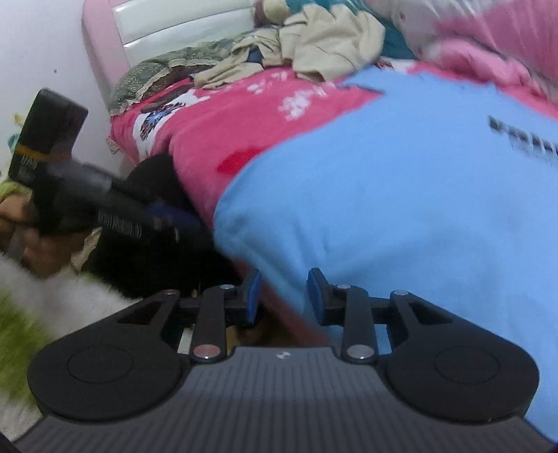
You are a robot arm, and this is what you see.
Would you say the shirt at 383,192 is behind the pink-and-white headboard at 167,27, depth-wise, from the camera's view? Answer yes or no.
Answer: No
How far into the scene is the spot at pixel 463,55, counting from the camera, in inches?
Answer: 15.6
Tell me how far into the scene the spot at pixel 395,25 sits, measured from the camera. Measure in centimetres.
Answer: 51.1
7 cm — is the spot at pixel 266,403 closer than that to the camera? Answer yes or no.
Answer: Yes
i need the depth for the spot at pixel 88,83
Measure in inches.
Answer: 29.0
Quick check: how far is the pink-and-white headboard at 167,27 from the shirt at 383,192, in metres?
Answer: 1.126
